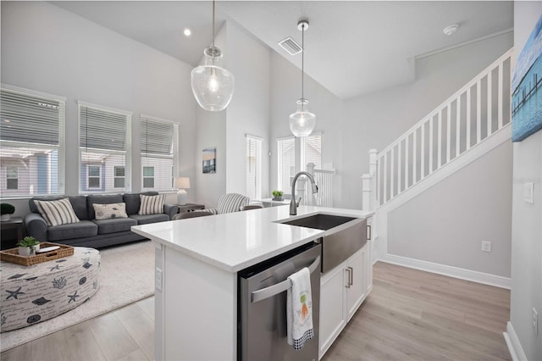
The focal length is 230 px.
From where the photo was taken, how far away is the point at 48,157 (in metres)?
4.14

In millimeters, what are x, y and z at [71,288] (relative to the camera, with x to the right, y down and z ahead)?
(-1866, 1010, 2145)

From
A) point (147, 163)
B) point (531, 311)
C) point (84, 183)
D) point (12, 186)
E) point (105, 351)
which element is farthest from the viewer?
point (147, 163)

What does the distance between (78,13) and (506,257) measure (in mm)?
7900

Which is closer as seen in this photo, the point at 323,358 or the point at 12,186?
the point at 323,358

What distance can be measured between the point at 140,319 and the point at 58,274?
0.84 metres

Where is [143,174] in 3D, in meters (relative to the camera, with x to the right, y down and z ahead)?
(-2.99, -0.13, 5.38)

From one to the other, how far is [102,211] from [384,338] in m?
4.77

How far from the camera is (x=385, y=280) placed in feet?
9.39

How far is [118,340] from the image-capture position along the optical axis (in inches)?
69.7

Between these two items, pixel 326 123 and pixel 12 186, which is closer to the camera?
pixel 12 186

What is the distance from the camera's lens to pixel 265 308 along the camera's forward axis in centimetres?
102

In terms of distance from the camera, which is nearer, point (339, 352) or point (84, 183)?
point (339, 352)

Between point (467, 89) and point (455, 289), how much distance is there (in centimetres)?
251

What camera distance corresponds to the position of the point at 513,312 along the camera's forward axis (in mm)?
1710

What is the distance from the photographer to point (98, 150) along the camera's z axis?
187 inches

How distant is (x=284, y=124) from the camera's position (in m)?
6.44

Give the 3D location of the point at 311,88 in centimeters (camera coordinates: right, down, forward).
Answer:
(103, -235, 587)

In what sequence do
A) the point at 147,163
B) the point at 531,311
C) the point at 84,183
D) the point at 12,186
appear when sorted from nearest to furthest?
the point at 531,311 < the point at 12,186 < the point at 84,183 < the point at 147,163

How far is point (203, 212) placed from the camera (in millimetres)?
2361

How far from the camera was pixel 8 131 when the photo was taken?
12.4 feet

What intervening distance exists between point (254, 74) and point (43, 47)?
423cm

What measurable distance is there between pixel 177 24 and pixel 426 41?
4905mm
